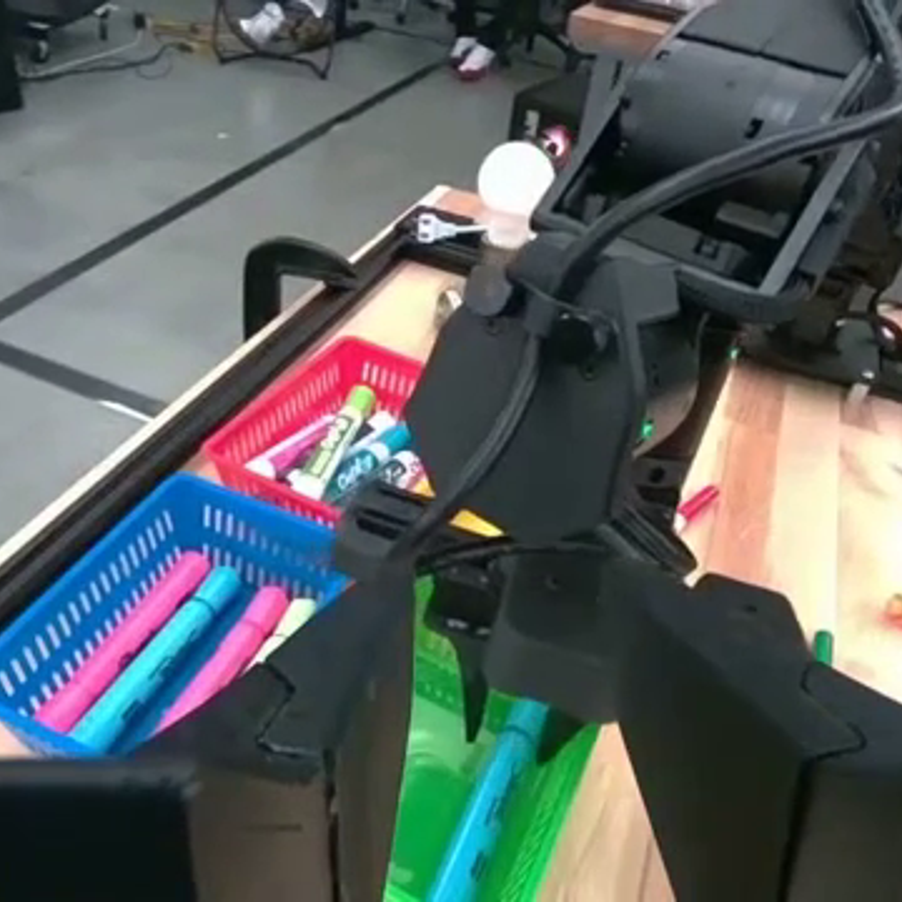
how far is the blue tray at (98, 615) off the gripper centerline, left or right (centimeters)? left 17.7
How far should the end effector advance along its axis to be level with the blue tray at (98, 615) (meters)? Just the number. 0.245
